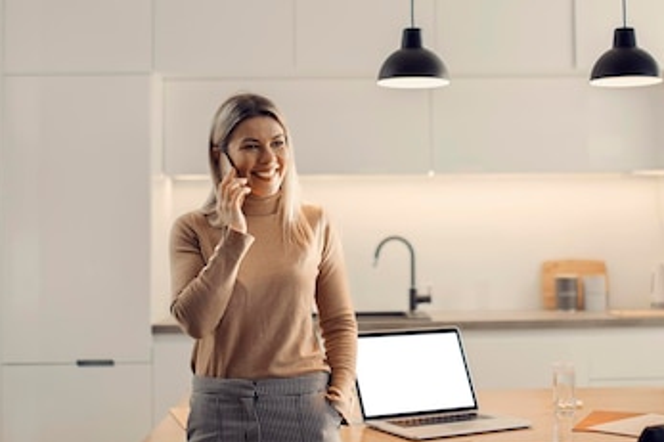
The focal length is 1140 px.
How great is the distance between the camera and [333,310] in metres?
2.58

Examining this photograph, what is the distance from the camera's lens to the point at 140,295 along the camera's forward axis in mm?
4690

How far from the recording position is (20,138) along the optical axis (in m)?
4.73

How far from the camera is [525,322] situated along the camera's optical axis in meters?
4.67

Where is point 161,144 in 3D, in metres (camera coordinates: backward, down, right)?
(-4.90, -0.33, -0.73)

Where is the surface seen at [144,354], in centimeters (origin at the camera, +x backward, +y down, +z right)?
(-468, 54, -76)

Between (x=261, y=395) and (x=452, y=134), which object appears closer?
(x=261, y=395)

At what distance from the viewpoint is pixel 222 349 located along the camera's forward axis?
2.42 m

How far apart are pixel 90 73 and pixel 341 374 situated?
103 inches

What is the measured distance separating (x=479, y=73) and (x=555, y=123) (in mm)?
406

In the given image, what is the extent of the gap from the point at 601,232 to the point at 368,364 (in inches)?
108

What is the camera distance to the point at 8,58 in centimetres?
473

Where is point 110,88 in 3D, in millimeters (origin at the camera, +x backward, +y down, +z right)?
(-4735, -549, -921)

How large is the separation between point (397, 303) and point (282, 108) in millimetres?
1081

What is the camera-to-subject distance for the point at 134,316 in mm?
4687

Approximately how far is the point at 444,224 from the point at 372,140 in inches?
26.4

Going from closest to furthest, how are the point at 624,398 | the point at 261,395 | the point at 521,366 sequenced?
the point at 261,395 → the point at 624,398 → the point at 521,366

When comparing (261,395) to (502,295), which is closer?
(261,395)

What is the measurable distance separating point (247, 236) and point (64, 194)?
8.20ft

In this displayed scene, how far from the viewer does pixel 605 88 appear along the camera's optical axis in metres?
4.92

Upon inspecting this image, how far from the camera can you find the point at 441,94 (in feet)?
16.1

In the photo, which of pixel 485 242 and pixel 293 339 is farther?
pixel 485 242

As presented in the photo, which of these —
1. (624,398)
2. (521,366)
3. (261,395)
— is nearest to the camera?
(261,395)
